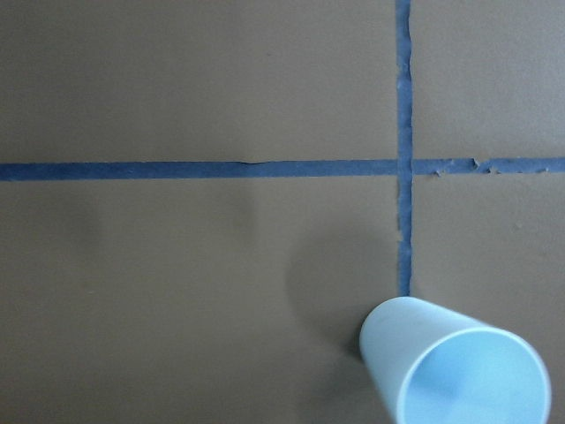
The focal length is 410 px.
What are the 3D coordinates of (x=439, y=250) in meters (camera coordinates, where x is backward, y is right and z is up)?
(-0.271, 0.103, -0.024)

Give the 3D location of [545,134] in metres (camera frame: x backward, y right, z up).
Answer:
(-0.272, 0.174, 0.053)

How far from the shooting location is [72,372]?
24.8 cm

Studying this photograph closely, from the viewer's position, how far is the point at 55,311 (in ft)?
0.794

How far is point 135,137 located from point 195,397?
0.165 metres

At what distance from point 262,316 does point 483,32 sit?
0.228 m

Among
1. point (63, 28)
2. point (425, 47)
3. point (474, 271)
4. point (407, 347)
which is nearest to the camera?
point (407, 347)

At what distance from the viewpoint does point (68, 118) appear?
23.2 centimetres

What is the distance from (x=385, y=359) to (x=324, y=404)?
0.255 feet

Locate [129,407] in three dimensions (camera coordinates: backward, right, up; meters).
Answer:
(-0.255, -0.095, -0.120)

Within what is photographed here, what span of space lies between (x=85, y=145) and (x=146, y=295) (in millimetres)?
95

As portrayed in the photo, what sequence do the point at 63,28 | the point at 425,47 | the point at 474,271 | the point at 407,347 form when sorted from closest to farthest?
the point at 407,347, the point at 63,28, the point at 425,47, the point at 474,271

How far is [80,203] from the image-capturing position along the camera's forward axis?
23.8 cm

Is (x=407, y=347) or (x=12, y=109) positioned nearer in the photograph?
(x=407, y=347)

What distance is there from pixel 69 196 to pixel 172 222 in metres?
0.060

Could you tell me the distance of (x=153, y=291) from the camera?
25.0cm

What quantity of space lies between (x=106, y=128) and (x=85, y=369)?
14.5 cm

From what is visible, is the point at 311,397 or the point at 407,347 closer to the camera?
the point at 407,347

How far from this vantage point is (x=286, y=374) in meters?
0.266

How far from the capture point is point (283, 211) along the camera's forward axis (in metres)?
0.255

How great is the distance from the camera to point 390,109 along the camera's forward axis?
0.841 feet

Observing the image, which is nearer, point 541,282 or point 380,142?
point 380,142

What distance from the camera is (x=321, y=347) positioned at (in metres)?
0.267
